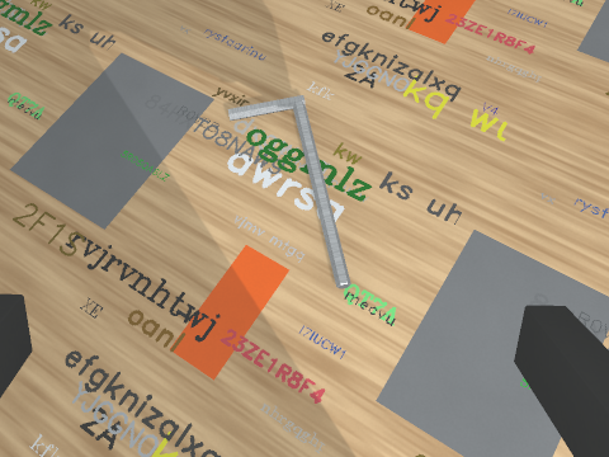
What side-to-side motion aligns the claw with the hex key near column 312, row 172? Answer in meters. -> 0.014 m right
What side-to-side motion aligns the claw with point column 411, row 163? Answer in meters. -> 0.053 m right
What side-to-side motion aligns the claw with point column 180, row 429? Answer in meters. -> 0.030 m left
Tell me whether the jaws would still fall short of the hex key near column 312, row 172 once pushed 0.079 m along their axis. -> yes
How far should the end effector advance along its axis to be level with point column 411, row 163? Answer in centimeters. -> 13.0 cm
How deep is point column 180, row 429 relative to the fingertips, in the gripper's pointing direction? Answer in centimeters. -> 5.9 cm
